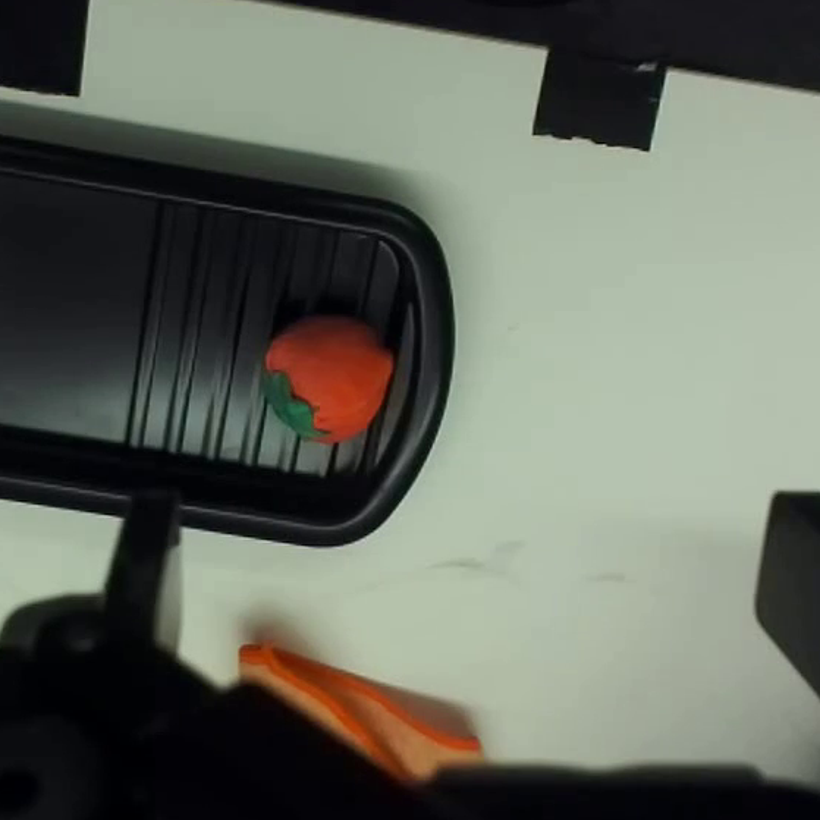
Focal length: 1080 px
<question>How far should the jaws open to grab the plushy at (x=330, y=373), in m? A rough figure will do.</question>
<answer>~0.05 m</answer>
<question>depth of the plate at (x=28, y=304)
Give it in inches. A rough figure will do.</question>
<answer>~19 in</answer>
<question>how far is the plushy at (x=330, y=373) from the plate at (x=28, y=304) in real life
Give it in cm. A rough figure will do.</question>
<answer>~14 cm</answer>
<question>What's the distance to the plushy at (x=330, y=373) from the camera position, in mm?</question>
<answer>~426 mm</answer>
